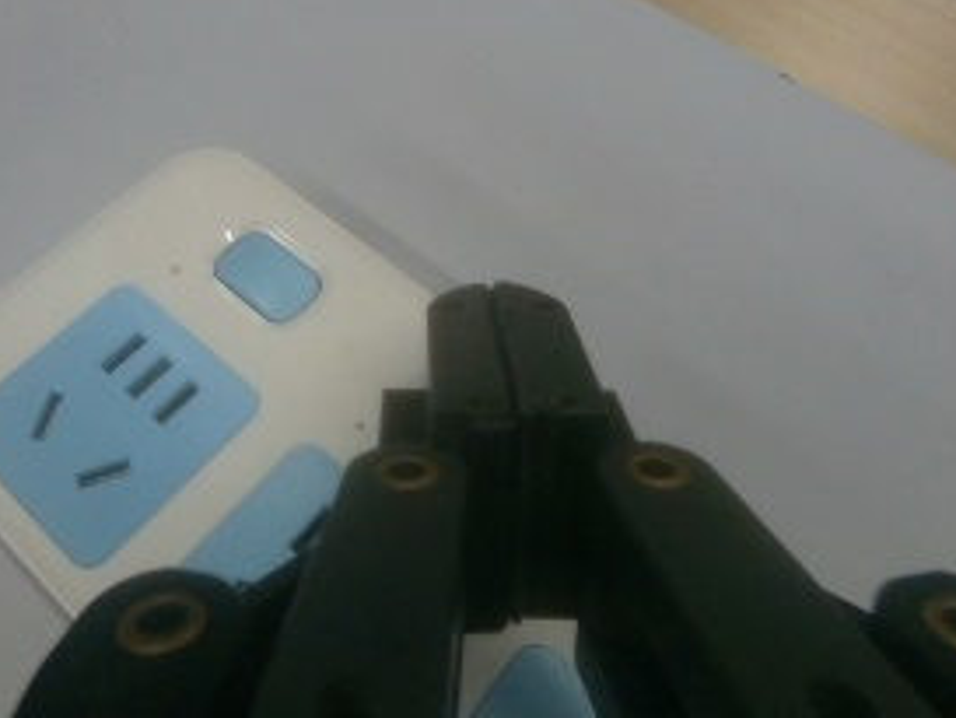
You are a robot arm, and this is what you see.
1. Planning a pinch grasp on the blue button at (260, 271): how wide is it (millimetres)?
Roughly 11 millimetres
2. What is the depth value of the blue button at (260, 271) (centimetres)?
Roughly 12.9 centimetres
